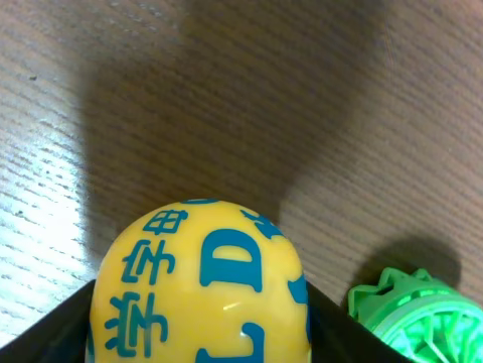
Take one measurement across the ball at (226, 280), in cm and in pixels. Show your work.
True size ≈ 4.8 cm
Edges: (97, 280), (305, 280)
Apparent size = 305 - 97 = 208 px
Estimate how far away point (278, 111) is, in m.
0.110
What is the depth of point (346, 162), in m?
0.119
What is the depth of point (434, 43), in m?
0.109
